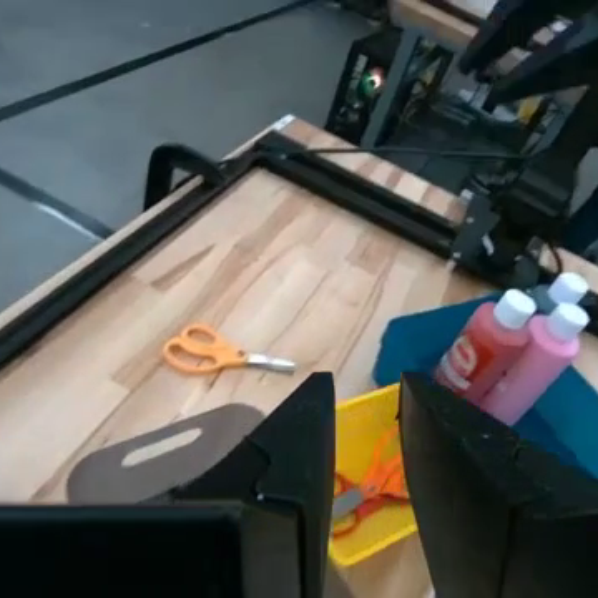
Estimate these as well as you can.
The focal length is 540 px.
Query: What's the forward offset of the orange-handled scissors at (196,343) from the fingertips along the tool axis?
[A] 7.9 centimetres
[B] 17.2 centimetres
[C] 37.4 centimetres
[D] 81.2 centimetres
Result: [C] 37.4 centimetres
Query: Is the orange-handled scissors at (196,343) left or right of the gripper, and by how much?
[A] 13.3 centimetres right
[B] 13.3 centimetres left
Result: [B] 13.3 centimetres left
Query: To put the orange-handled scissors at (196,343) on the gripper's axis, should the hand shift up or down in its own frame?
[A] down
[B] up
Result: [A] down
